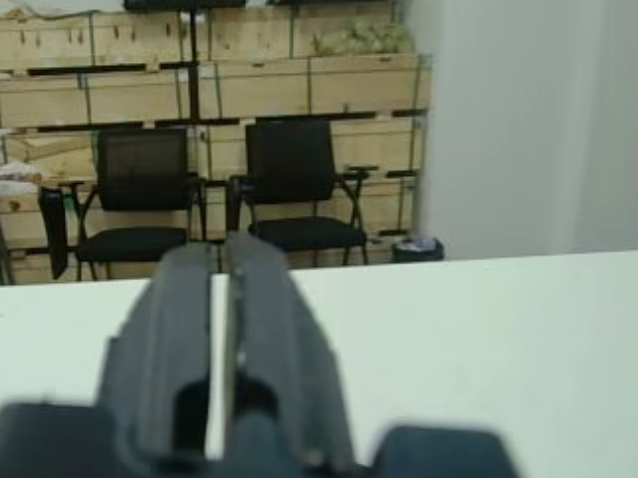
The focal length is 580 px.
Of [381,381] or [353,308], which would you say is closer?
[381,381]

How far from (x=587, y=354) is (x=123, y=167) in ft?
8.661

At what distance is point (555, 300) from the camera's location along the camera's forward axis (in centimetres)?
61.3

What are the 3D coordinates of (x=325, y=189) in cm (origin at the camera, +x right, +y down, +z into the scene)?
(2.9, -24.6, 304.2)

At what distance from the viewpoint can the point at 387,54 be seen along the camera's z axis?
3.151 metres

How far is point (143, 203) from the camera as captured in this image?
2857 millimetres

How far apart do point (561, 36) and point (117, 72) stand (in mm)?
2020

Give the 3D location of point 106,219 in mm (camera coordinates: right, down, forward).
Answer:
(-1075, -109, 2871)

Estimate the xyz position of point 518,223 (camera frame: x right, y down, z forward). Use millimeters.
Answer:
(955, -65, 3092)

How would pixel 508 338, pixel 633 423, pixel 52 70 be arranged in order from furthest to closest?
pixel 52 70 > pixel 508 338 > pixel 633 423

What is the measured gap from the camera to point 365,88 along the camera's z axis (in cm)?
310.1

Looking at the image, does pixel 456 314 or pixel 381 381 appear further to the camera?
pixel 456 314

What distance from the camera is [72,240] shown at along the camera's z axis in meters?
2.714

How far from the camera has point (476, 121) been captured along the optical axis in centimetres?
301.0

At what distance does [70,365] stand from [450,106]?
9.113ft

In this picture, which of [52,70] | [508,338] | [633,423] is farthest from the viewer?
[52,70]

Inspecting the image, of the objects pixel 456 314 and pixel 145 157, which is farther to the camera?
pixel 145 157

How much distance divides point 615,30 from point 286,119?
1.449m

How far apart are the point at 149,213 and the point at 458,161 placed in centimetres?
154.4

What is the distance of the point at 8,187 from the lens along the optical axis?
99.45 inches

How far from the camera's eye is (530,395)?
404 millimetres

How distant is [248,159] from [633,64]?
1.727 metres

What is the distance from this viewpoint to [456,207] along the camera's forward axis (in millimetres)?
3096
